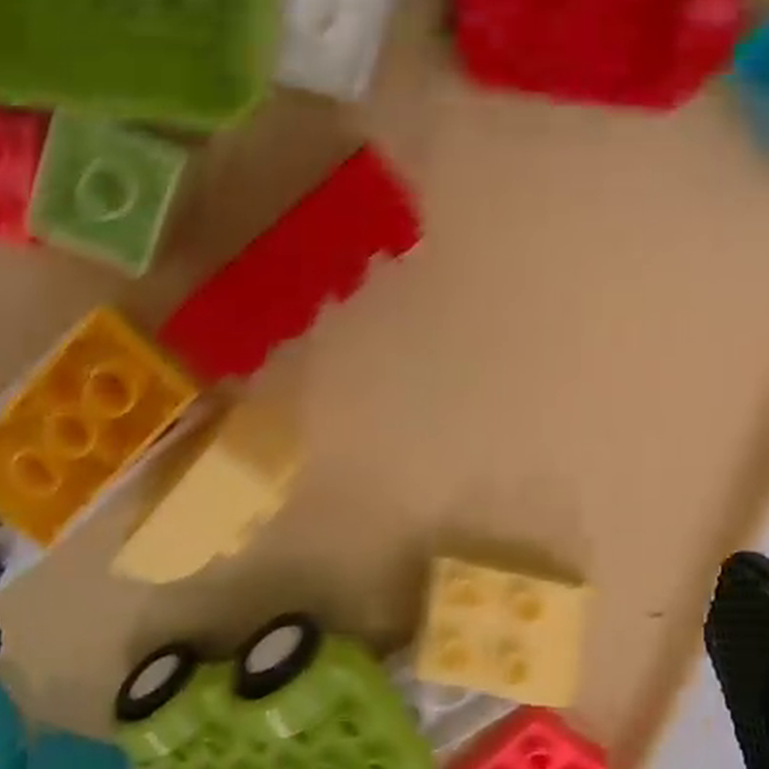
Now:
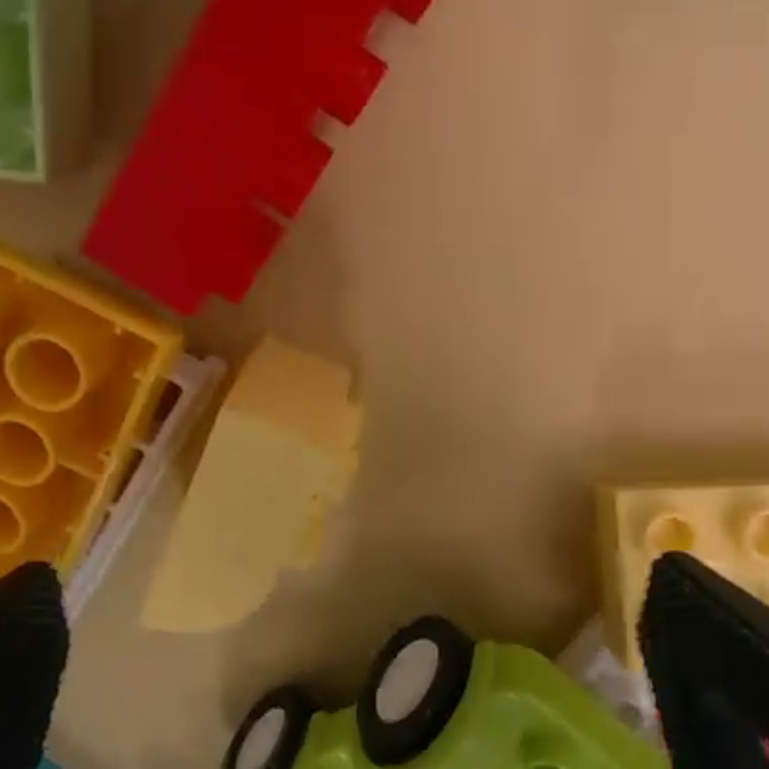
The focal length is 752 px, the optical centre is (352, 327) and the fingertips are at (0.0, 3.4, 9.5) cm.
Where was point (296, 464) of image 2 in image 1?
[245, 489]
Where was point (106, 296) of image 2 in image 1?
[163, 358]
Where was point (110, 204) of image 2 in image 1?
[187, 305]
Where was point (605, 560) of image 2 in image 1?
[423, 606]
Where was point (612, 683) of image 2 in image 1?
[409, 689]
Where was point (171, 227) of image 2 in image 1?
[218, 332]
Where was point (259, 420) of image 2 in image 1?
[228, 455]
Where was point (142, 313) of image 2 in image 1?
[181, 374]
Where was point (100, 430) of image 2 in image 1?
[126, 435]
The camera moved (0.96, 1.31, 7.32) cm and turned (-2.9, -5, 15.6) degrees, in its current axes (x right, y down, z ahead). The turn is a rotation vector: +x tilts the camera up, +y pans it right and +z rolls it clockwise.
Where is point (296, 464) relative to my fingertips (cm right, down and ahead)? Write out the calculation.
Same point in image 1: (245, 489)
Lens distortion: small
With the camera's turn undone = (245, 489) rotated by (2.9, 5, -15.6) degrees = (353, 463)
Disparity in x = 353 - 296 = 57 px
Pixels from centre = 353 - 352 = 1 px
Depth = (focal length * move right - pixels from centre * move ahead) / disparity = (752 * 0.96 - 1 * 7.32) / 57 = (721.92 - 7.32) / 57 = 714.6 / 57 = 12.5 cm
Right of the camera = (x - centre x) * depth / focal length = (296 - 352) * 12.5 / 752 = -0.9 cm
Down from the camera = (y - centre y) * depth / focal length = (464 - 327) * 12.5 / 752 = 2.3 cm
Offset = (right, down, depth) - fingertips = (-0.9, 2.3, 12.5) - (0.0, 3.4, 9.5) = (-0.9, -1.1, 3.0) cm
Would closing now pinch that exact spot? no
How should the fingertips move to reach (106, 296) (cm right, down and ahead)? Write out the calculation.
Same point in image 1: (163, 358)
Lens distortion: small
With the camera's turn undone = (163, 358) rotated by (2.9, 5, -15.6) degrees = (241, 360)
Disparity in x = 241 - 106 = 135 px
Pixels from centre = 241 - 352 = -111 px
Depth = (focal length * move right - pixels from centre * move ahead) / disparity = (752 * 0.96 - (-111) * 7.32) / 135 = (721.92 - (-812.52)) / 135 = 1534.44 / 135 = 11.4 cm
Right of the camera = (x - centre x) * depth / focal length = (106 - 352) * 11.4 / 752 = -3.7 cm
Down from the camera = (y - centre y) * depth / focal length = (296 - 327) * 11.4 / 752 = -0.5 cm
Offset = (right, down, depth) - fingertips = (-3.7, -0.5, 11.4) - (0.0, 3.4, 9.5) = (-3.7, -3.9, 1.9) cm
Would closing now pinch that exact spot? no
